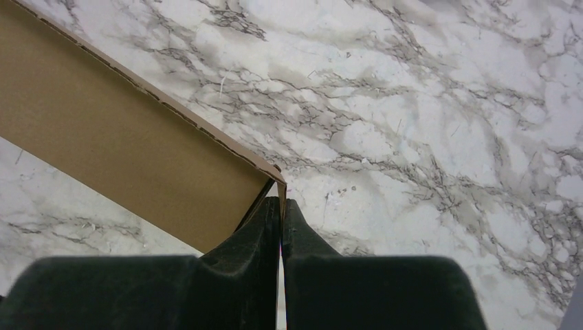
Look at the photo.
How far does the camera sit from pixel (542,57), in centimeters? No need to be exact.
43 centimeters.
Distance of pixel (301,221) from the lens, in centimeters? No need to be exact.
11 centimeters.
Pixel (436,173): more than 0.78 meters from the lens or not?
No.
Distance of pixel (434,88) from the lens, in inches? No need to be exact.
15 inches.
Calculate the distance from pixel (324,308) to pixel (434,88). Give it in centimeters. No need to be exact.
42 centimeters.
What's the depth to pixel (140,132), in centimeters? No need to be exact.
15 centimeters.
